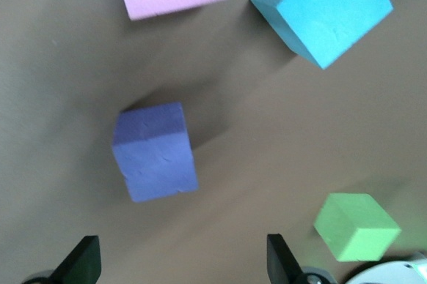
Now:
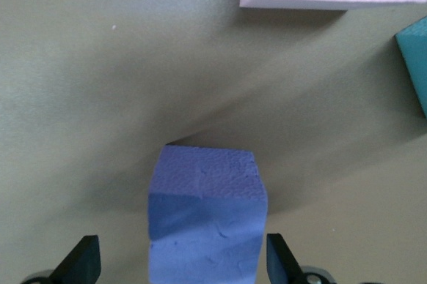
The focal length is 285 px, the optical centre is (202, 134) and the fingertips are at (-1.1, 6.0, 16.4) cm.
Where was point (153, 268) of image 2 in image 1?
[133, 192]
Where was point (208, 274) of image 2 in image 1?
[167, 186]
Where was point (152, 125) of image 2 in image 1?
[104, 102]
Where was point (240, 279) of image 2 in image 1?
[187, 183]
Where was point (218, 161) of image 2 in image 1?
[155, 114]
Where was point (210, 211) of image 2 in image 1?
[154, 147]
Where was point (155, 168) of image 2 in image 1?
[115, 131]
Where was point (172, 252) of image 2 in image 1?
[140, 179]
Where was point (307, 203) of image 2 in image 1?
[231, 125]
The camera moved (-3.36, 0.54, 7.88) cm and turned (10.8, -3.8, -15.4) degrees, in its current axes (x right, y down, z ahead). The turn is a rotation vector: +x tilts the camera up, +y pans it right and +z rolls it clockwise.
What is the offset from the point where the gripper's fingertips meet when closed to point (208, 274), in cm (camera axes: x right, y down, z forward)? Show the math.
Same point in image 1: (167, 186)
Lens distortion: small
Corrected for the turn = (167, 186) rotated by (-10.8, 3.8, 15.4) degrees = (164, 234)
Parallax in x = 164 - 208 = -44 px
Pixels from centre = 164 - 202 = -38 px
Depth = (focal length * move right - pixels from centre * move ahead) / parallax = (285 * (-3.36) - (-38) * 7.88) / (-44) = (-957.6 - (-299.44)) / (-44) = -658.16 / (-44) = 15.0 cm
Right of the camera = (x - centre x) * depth / focal length = (208 - 202) * 15.0 / 285 = 0.3 cm
Down from the camera = (y - centre y) * depth / focal length = (274 - 134) * 15.0 / 285 = 7.4 cm
From the fingertips = (right, down, depth) - fingertips = (0.3, 7.4, 15.0) - (-1.1, 6.0, 16.4) = (1.4, 1.4, -1.4) cm
Between the fingers? maybe
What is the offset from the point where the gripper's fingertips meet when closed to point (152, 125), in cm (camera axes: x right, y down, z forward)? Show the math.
Same point in image 1: (104, 102)
Lens distortion: small
Corrected for the turn = (104, 102) rotated by (-10.8, 3.8, 15.4) degrees = (130, 134)
Parallax in x = 130 - 152 = -22 px
Pixels from centre = 130 - 202 = -72 px
Depth = (focal length * move right - pixels from centre * move ahead) / parallax = (285 * (-3.36) - (-72) * 7.88) / (-22) = (-957.6 - (-567.36)) / (-22) = -390.24 / (-22) = 17.7 cm
Right of the camera = (x - centre x) * depth / focal length = (152 - 202) * 17.7 / 285 = -3.1 cm
Down from the camera = (y - centre y) * depth / focal length = (125 - 134) * 17.7 / 285 = -0.6 cm
From the fingertips = (right, down, depth) - fingertips = (-3.1, -0.6, 17.7) - (-1.1, 6.0, 16.4) = (-2.0, -6.6, 1.3) cm
Between the fingers? no
